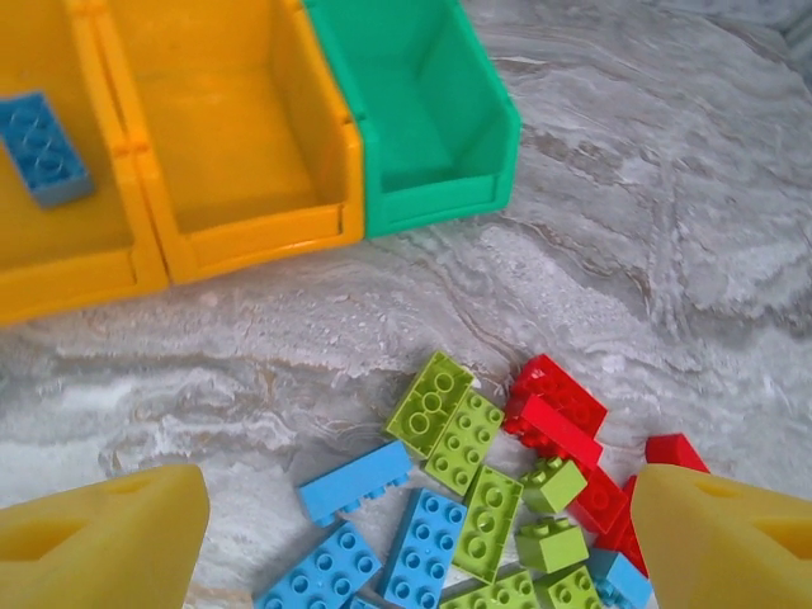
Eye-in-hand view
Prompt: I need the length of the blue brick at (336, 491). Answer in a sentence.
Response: The real-world length of the blue brick at (336, 491) comes to approximately 0.064 metres.

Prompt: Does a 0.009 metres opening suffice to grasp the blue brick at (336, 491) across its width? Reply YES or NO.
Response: NO.

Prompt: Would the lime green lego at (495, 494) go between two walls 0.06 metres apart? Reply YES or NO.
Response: YES.

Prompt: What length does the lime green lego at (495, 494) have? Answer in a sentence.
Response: Judging from the image, the lime green lego at (495, 494) is about 0.064 metres long.

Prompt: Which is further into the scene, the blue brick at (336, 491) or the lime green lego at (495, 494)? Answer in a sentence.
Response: Between the blue brick at (336, 491) and the lime green lego at (495, 494), the greater distance from the camera belongs to the lime green lego.

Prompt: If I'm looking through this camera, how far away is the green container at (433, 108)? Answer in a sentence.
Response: As far as I can tell, the green container at (433, 108) is 0.415 metres from the camera.

